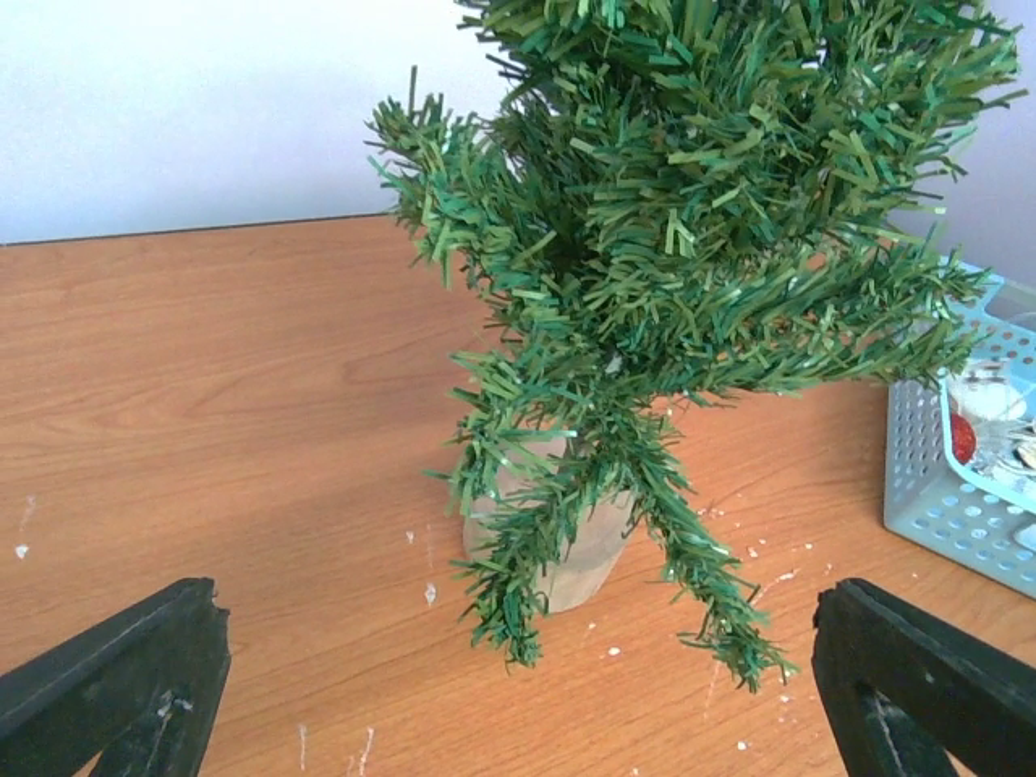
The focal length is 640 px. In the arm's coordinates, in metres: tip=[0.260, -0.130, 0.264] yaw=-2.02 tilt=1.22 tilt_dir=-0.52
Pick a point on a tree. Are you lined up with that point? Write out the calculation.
Tree: pixel (688, 174)
Where the gripper would land if lowered vertically: below the image
Gap right in the image: about 0.035 m
Gap up in the image: about 0.102 m
Image right, in the arm's axes = (cos(yaw), sin(yaw)) = (cos(-2.02), sin(-2.02)) = (-0.434, -0.901)
Image up, in the arm's axes = (-sin(yaw), cos(yaw)) = (0.901, -0.434)
Move = gap right * image right + gap up * image up = 0.035 * (-0.434, -0.901) + 0.102 * (0.901, -0.434) = (0.077, -0.076) m
New position = tip + move = (0.260, -0.130) + (0.077, -0.076) = (0.337, -0.206) m
Length of the move = sqrt(0.077^2 + (-0.076)^2) = 0.108 m
Lined up (within 0.02 m)? 0.108 >= 0.02, so no
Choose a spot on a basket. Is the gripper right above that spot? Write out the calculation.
Basket: pixel (955, 510)
Where the gripper would land if lowered vertically: below the image
Gap right in the image: about 0.327 m
Gap up in the image: about 0.193 m
Image right, in the arm's axes = (cos(yaw), sin(yaw)) = (cos(-2.02), sin(-2.02)) = (-0.434, -0.901)
Image up, in the arm's axes = (-sin(yaw), cos(yaw)) = (0.901, -0.434)
Move = gap right * image right + gap up * image up = 0.327 * (-0.434, -0.901) + 0.193 * (0.901, -0.434) = (0.032, -0.378) m
New position = tip + move = (0.260, -0.130) + (0.032, -0.378) = (0.292, -0.508) m
Length of the move = sqrt(0.032^2 + (-0.378)^2) = 0.379 m
Lined up (within 0.02 m)? 0.379 >= 0.02, so no
